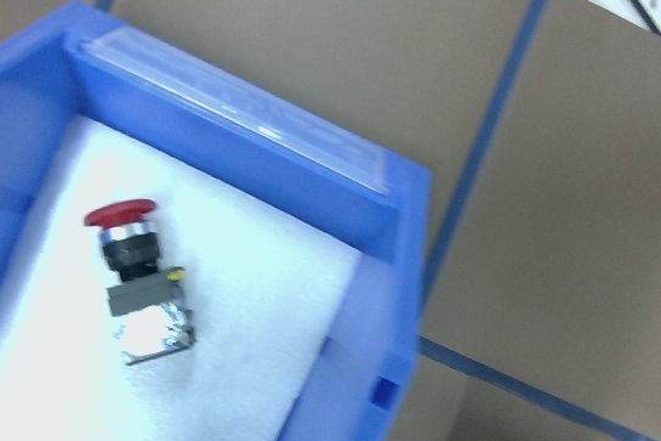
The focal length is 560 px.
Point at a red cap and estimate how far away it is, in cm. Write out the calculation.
Pixel: (120, 213)
Endpoints: (84, 222), (156, 205)
Span in the image = √((156 − 84)² + (222 − 205)²) = 74 px
Actual span ≈ 3.5 cm
Distance = focal length × actual span / span in the image = 560 × 3.5 / 74 = 26.5 cm
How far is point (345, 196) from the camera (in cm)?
28.1
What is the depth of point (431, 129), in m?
0.342
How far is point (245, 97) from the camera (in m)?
0.280
